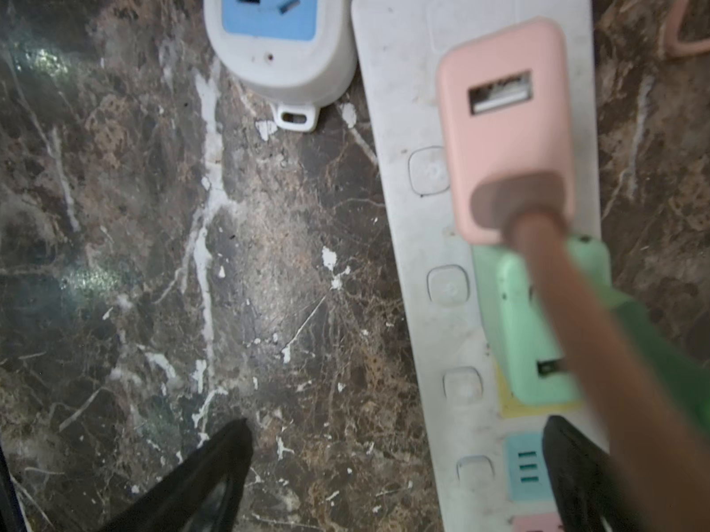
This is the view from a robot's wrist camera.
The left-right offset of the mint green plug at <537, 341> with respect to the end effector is 3.3 centimeters to the right.
